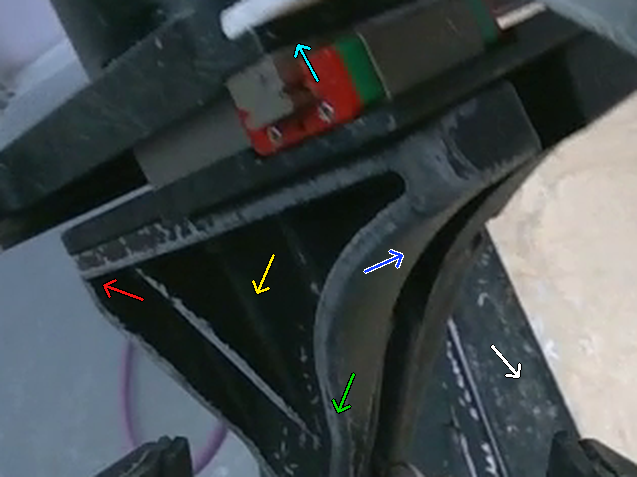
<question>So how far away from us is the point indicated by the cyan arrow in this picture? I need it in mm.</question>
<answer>approx. 97 mm</answer>
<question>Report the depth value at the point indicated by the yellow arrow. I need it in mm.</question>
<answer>approx. 160 mm</answer>
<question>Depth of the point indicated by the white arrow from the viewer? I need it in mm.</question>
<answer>approx. 385 mm</answer>
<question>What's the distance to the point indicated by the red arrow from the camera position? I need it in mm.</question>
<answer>approx. 170 mm</answer>
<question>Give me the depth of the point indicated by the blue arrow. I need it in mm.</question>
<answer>approx. 126 mm</answer>
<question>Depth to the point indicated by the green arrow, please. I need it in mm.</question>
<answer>approx. 155 mm</answer>
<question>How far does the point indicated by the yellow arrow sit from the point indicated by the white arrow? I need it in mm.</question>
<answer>approx. 252 mm</answer>
